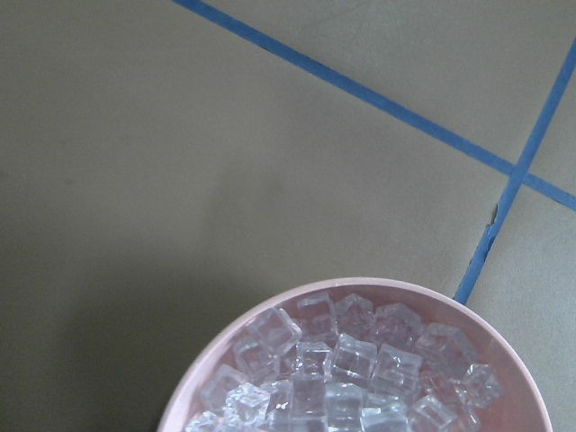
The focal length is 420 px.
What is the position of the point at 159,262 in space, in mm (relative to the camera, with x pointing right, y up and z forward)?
(-92, -34, 297)

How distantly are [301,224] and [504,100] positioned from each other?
0.184m

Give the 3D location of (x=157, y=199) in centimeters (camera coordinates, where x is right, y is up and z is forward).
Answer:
(-9.5, 1.1, 29.9)

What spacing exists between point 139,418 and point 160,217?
14.1 cm

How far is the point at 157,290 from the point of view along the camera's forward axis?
296 mm

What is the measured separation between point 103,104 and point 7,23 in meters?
0.089

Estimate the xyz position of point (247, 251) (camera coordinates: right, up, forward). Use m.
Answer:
(-0.030, -0.027, 0.302)

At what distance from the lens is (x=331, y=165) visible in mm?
309

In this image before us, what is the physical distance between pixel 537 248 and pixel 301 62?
0.229m

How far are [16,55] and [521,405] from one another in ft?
1.284

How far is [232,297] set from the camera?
0.982 ft

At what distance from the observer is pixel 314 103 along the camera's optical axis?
31.0 cm

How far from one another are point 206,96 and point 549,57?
268 mm

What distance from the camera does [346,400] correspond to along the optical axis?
9.40 inches

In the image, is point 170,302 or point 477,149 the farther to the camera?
point 477,149

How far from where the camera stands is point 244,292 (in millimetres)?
300

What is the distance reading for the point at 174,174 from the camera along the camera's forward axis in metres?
0.300

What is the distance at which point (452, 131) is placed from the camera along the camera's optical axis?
0.316 m

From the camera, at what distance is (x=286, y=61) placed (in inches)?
12.17

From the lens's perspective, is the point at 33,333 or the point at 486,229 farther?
the point at 486,229
